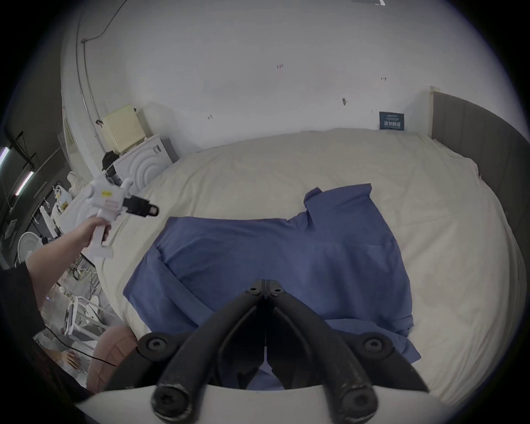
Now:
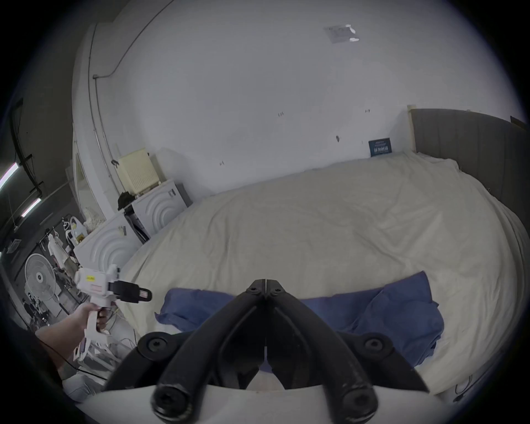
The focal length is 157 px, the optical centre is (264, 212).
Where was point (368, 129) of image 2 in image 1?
[381, 99]
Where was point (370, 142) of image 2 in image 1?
[381, 114]
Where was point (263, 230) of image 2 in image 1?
[236, 198]
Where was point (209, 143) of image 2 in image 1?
[198, 96]
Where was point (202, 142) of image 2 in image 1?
[190, 94]
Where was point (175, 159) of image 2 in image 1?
[162, 114]
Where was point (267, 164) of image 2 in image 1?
[259, 121]
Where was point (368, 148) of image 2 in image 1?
[378, 119]
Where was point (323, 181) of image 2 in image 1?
[320, 146]
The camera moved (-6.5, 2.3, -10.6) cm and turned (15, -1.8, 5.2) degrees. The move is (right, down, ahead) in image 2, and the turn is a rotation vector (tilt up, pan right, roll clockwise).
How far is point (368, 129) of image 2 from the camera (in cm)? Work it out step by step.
In image 1: (381, 99)
Lens distortion: too large to triangulate
Estimated depth ~ 82.8 cm
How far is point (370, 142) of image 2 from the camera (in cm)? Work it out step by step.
In image 1: (381, 114)
Lens distortion: too large to triangulate
Estimated depth ~ 86.9 cm
